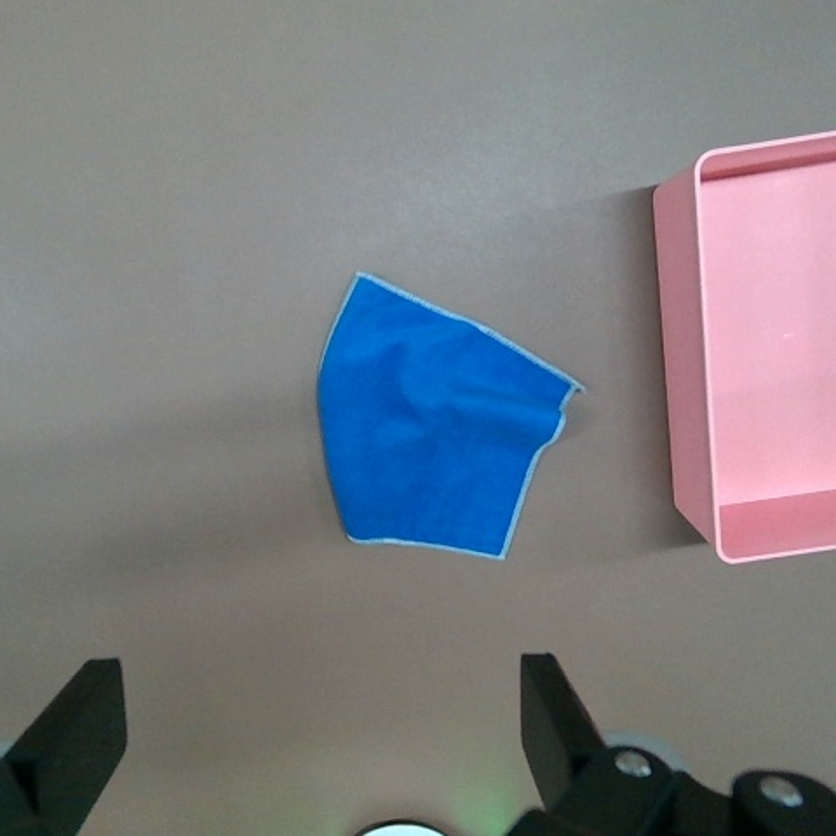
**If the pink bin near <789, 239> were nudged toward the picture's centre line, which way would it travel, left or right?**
left

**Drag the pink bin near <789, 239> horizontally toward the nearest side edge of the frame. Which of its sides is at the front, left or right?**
right

